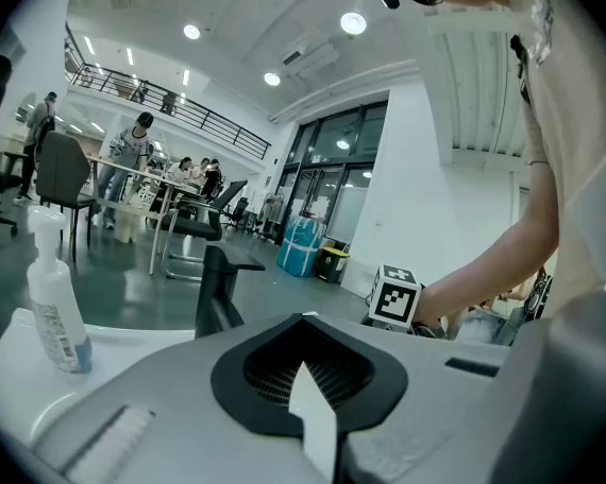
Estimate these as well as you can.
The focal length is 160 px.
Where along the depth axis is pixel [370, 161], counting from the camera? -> 318.3cm
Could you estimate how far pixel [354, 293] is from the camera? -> 252.2cm
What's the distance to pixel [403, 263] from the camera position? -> 223.0cm
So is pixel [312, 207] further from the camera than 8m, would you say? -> no
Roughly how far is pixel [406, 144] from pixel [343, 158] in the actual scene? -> 163.9cm
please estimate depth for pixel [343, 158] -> 371.0cm
